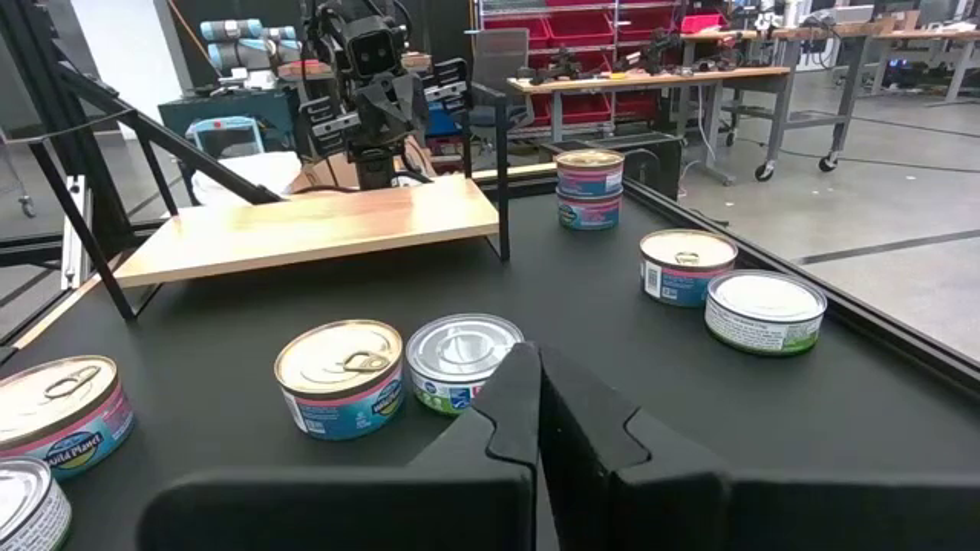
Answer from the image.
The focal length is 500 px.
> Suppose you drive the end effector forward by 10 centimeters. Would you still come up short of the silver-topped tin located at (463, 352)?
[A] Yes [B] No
A
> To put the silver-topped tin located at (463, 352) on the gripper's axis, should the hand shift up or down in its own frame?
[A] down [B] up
A
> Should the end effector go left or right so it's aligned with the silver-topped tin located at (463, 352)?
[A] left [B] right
A
